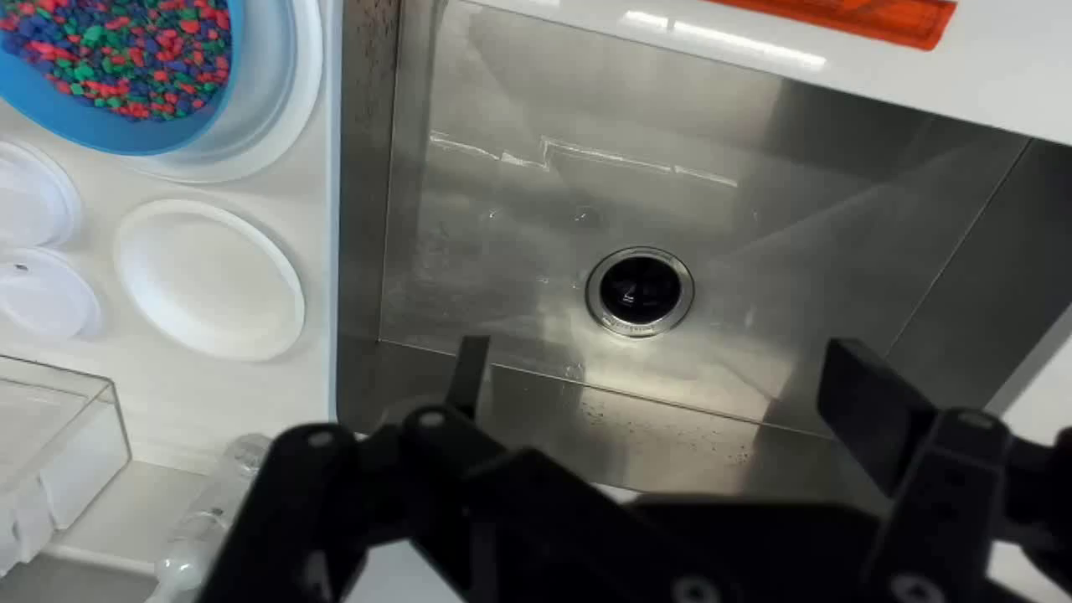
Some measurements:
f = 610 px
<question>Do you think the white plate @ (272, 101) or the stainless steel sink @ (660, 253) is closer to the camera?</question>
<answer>white plate</answer>
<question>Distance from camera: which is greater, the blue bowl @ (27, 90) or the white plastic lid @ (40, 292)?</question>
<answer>white plastic lid</answer>
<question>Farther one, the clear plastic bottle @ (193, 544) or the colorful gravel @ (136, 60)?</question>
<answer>clear plastic bottle</answer>
